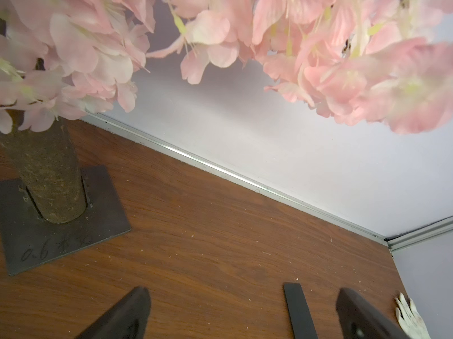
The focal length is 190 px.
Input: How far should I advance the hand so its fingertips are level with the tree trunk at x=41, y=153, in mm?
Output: 113 millimeters.
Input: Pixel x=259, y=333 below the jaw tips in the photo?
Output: Yes.
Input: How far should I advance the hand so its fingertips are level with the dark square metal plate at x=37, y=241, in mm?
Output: 139 millimeters.
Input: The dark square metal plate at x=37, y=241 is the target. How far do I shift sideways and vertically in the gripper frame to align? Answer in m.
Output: 0.289 meters to the left; 0.107 meters down.
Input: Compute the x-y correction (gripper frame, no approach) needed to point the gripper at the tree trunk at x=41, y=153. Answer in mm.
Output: 195 millimeters to the left; 26 millimeters up.
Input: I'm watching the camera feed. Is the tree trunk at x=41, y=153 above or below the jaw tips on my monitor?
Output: Above.
